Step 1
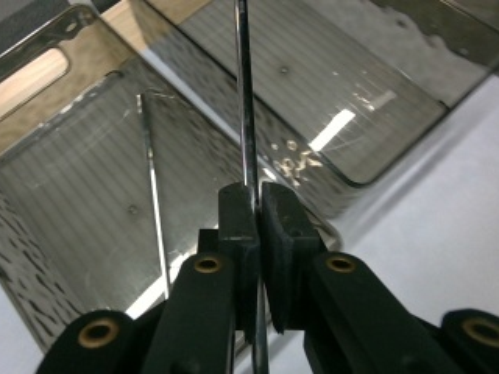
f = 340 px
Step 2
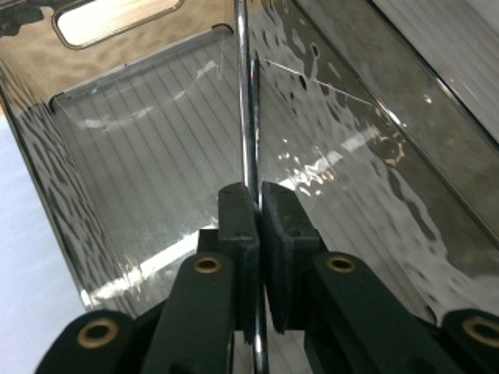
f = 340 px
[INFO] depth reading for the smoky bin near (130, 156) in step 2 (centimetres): 22.1
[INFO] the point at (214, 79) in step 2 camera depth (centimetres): 24.7
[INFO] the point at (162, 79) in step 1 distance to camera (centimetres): 23.0
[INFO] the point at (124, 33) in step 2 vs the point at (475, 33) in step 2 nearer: point at (124, 33) in step 2
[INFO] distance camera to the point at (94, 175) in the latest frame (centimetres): 21.5
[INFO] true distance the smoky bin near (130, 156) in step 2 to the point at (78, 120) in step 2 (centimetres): 4.8
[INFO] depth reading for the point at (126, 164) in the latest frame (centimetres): 21.9
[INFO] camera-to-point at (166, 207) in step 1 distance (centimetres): 26.8
